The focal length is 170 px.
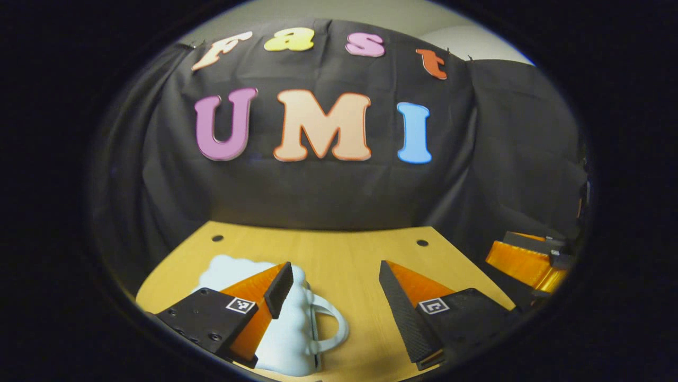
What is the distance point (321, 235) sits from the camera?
654mm

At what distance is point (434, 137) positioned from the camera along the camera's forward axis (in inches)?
24.33

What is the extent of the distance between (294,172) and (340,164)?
0.169 metres

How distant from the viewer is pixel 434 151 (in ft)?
2.090

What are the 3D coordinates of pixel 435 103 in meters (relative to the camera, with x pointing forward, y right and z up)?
(0.577, 0.444, 0.476)

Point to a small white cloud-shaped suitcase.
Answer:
(288, 339)

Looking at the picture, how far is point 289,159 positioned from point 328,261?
0.411m

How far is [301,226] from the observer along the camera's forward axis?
0.681 m

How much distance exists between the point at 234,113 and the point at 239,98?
6.4 cm

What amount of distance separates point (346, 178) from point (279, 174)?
0.247 m

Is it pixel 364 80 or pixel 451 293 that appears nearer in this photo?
pixel 451 293

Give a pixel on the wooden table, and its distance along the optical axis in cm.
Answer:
[344, 249], 57.2 cm

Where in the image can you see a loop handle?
[335, 318]

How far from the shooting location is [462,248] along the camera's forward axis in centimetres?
69.4

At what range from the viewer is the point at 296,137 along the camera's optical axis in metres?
0.543

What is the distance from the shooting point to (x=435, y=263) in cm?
47.1

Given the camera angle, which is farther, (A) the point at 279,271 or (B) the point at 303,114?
(B) the point at 303,114

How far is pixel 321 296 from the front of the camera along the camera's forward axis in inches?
14.25

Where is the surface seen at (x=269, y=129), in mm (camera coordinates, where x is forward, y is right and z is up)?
(516, -238, 259)
